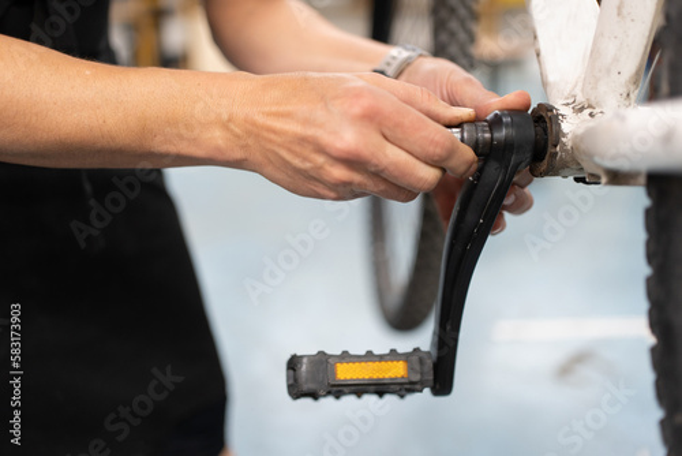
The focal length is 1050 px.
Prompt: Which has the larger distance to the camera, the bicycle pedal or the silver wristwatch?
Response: The silver wristwatch

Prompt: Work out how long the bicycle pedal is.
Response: 9.8 cm

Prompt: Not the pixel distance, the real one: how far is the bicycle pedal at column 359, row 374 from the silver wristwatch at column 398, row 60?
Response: 26.4 cm

